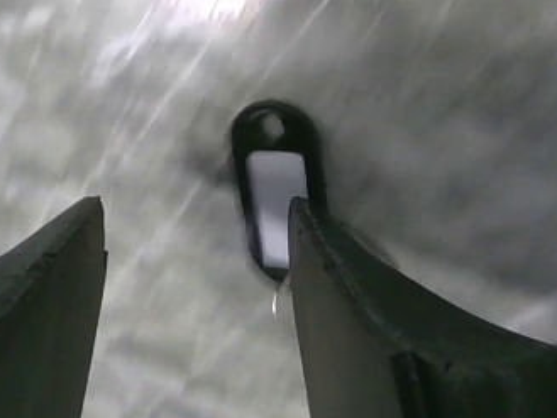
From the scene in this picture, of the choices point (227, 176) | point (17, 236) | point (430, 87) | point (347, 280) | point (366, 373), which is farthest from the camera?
point (17, 236)

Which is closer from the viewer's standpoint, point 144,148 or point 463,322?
point 463,322

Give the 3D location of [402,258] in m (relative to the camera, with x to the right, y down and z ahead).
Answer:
(0.028, 0.011, 0.159)

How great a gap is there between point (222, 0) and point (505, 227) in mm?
77

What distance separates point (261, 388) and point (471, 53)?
0.114 metres

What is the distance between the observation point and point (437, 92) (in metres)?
0.135

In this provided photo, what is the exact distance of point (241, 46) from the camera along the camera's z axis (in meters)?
0.142

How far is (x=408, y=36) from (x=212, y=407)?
131 mm

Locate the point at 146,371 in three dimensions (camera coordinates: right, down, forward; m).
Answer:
(-0.041, 0.050, 0.211)

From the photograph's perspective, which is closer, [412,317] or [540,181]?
[412,317]

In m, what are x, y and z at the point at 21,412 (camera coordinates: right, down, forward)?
(-0.034, 0.027, 0.089)

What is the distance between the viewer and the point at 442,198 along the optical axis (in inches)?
5.82

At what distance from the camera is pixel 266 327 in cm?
18.4

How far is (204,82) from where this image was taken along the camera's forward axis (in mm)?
150

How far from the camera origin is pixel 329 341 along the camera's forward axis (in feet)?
0.325

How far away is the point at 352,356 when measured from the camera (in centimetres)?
8.2

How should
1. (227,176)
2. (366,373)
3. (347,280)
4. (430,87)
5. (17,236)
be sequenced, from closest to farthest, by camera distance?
(366,373)
(347,280)
(430,87)
(227,176)
(17,236)

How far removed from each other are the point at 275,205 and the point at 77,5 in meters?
0.066

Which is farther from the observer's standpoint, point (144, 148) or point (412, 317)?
point (144, 148)

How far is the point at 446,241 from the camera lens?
0.503ft

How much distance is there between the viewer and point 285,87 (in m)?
0.144

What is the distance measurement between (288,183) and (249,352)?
6.0 centimetres

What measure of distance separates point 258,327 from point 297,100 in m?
0.069
